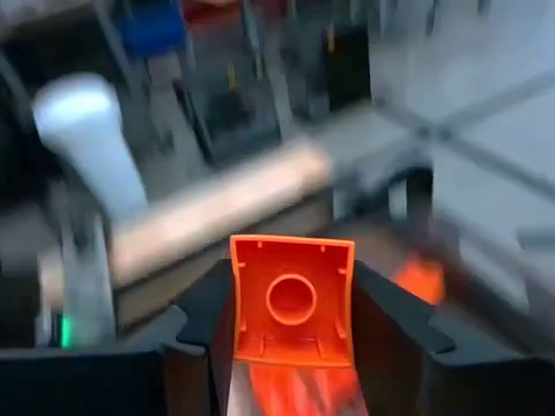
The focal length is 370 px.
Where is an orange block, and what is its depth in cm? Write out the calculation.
Location: (294, 270)
Opposite edges: (291, 364), (292, 237)
Size in the image = √((292 - 291)² + (364 - 237)²) = 127 px
Actual size ≈ 3.2 cm
Depth = focal length × actual size / size in the image = 370 × 3.2 / 127 = 9.3 cm
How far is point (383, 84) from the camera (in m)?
2.460
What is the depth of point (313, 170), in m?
0.492
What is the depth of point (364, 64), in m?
2.173
